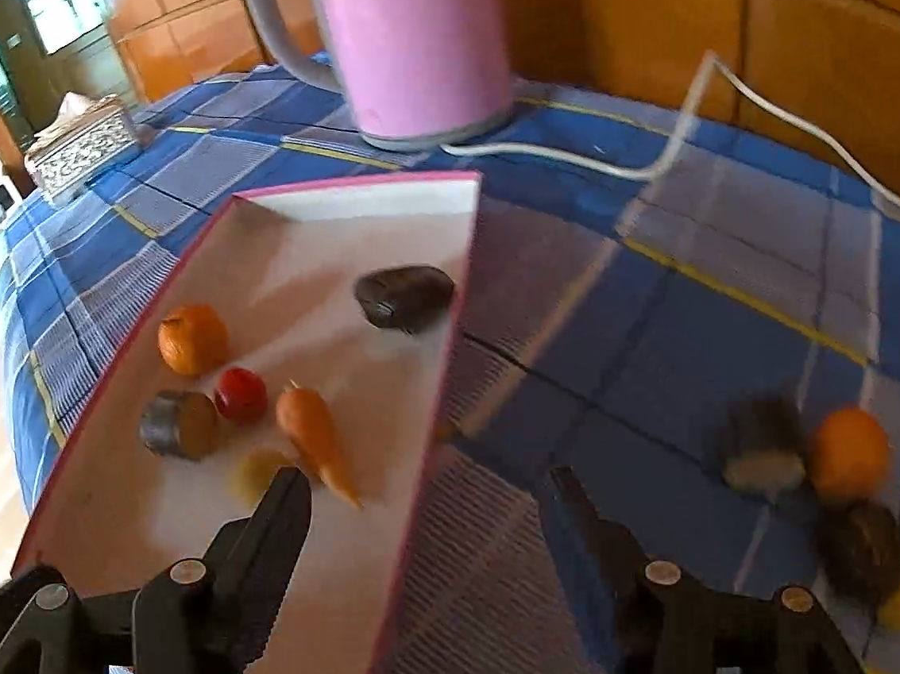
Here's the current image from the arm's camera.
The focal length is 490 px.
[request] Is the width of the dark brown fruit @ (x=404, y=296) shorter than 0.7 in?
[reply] No
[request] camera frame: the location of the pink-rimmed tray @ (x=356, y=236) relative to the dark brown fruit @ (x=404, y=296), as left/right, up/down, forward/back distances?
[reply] Left: 1.4 in; up: 1.9 in; forward: 3.3 in
